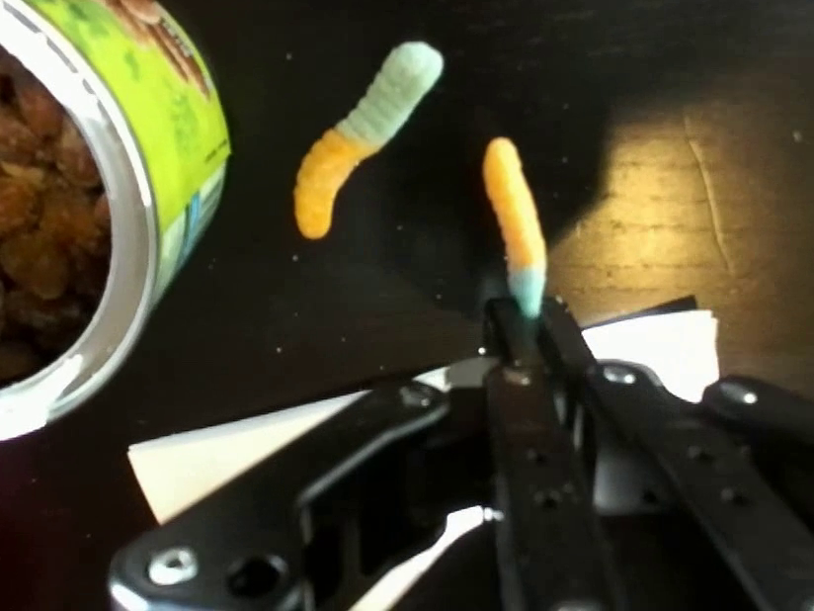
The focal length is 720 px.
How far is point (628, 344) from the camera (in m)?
0.194
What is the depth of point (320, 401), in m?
0.199
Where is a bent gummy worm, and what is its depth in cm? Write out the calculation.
Position in the image: (410, 70)
Edges: (296, 222), (424, 43)
Size in the image = √((424 − 296)² + (222 − 43)²) = 220 px
Real size ≈ 5.1 cm
Depth = focal length × real size ÷ size in the image = 720 × 5.1 ÷ 220 = 16.7 cm
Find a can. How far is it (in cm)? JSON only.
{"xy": [54, 4], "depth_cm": 11.1}
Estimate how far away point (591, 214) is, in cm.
18.1
